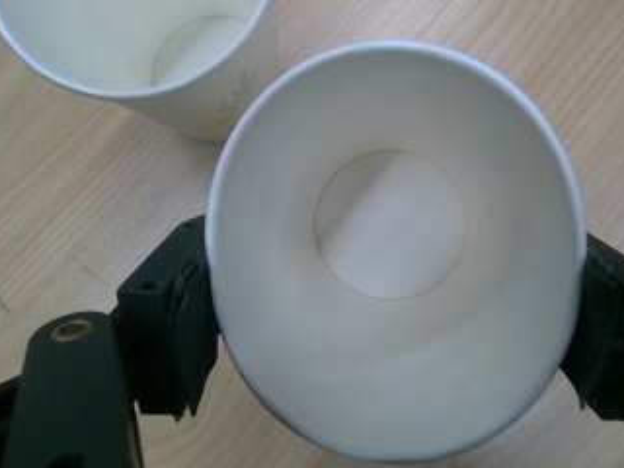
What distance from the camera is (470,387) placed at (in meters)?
0.09

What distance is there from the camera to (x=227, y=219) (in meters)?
0.09

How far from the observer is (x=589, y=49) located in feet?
0.56

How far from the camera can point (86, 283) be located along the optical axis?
0.590 ft

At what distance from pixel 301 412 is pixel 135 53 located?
15.5 centimetres

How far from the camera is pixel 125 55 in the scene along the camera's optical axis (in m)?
0.16

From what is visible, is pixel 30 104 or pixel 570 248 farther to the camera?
pixel 30 104

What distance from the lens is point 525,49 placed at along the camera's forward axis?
0.567 feet

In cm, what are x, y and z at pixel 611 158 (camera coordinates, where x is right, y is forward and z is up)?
(12.4, 16.8, 3.1)

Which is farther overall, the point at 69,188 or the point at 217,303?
the point at 69,188

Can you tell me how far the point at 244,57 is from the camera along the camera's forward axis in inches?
4.24

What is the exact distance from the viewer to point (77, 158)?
0.18m

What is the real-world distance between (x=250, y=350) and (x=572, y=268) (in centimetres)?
6.5

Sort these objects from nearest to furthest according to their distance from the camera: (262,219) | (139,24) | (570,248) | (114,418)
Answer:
(114,418)
(570,248)
(262,219)
(139,24)

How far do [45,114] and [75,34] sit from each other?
7.1 cm

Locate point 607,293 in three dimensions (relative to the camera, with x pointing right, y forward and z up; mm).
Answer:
(51, 71, -10)

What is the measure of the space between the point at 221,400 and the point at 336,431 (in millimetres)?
107

